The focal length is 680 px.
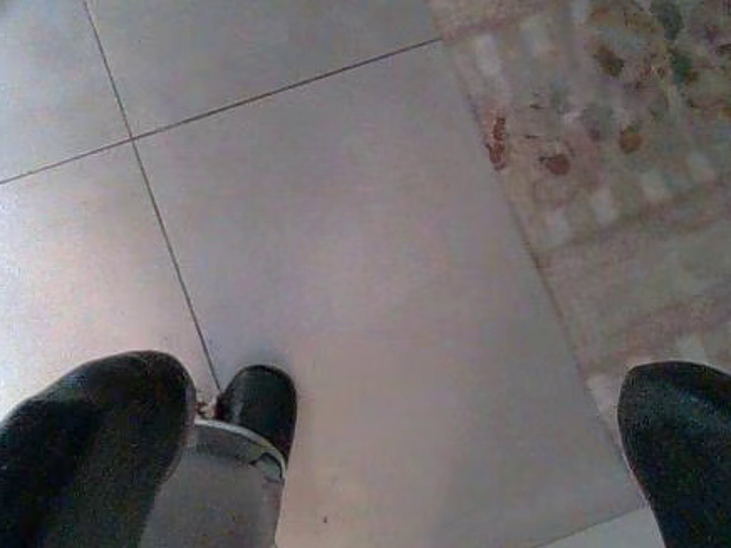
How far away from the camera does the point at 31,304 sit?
600 millimetres

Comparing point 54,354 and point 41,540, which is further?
point 54,354

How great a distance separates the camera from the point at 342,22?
64.3 cm

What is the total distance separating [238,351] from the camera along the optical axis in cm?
62.0

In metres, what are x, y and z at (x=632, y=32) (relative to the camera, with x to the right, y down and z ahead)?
(0.260, -0.234, 0.675)

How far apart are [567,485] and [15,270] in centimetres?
55.8

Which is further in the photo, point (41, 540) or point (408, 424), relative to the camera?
point (408, 424)

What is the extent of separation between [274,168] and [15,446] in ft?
1.90

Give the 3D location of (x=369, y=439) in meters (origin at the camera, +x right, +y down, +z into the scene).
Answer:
(0.004, 0.157, 0.631)

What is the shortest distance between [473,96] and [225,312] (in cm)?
31.2

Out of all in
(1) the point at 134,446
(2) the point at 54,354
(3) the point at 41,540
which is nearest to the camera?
(3) the point at 41,540

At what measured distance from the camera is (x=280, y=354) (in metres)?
0.62

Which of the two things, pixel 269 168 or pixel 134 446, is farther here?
pixel 269 168

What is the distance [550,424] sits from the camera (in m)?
0.65

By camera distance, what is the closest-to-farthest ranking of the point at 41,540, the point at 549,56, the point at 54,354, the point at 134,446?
the point at 41,540
the point at 134,446
the point at 54,354
the point at 549,56

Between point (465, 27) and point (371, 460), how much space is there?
421 millimetres

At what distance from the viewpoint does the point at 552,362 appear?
656 millimetres

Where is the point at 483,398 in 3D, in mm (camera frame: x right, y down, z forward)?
(113, 120, 645)

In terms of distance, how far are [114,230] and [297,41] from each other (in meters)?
0.24

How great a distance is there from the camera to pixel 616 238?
2.186ft

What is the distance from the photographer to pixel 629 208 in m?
0.67

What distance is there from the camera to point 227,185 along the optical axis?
2.050 ft

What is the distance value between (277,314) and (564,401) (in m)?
0.29
